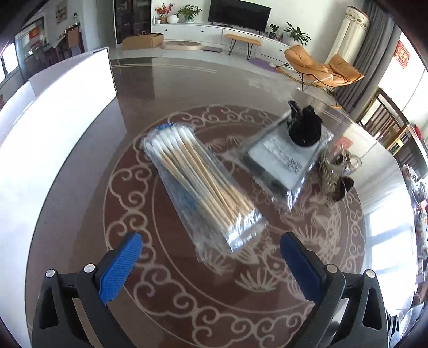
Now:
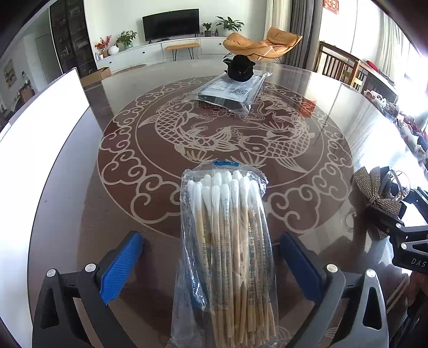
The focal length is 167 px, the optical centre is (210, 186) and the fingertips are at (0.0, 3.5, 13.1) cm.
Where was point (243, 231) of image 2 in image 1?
out of view
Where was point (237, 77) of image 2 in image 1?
[296, 137]
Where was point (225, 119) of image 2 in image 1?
[263, 209]
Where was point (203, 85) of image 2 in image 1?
[255, 134]
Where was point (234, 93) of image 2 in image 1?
[287, 168]
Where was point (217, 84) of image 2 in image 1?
[271, 139]
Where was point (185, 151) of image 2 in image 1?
[203, 248]
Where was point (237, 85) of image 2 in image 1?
[294, 151]
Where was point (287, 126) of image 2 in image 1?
[319, 235]
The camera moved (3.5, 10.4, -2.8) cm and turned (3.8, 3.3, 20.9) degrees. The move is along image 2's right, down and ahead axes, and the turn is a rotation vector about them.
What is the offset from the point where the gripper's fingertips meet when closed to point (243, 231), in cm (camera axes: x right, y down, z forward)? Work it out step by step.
Match in image 1: out of view, so can't triangulate
Depth by eye ≈ 8.4 cm
Right of the camera ≈ 1.8 cm
Down from the camera ≈ 2.4 cm
Offset = (right, down, depth) − fingertips = (1.8, 2.4, 8.4) − (0.0, 3.5, 13.1) = (1.8, -1.1, -4.7) cm
Between the fingers? no
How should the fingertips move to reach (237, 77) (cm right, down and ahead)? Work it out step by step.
Match in image 1: (296, 137)
Lens distortion: too large to triangulate
Depth by eye ≈ 23.7 cm
Right of the camera ≈ 4.5 cm
Down from the camera ≈ -18.6 cm
Offset = (right, down, depth) − fingertips = (4.5, -18.6, 23.7) − (0.0, 3.5, 13.1) = (4.5, -22.1, 10.6) cm
Between the fingers? no
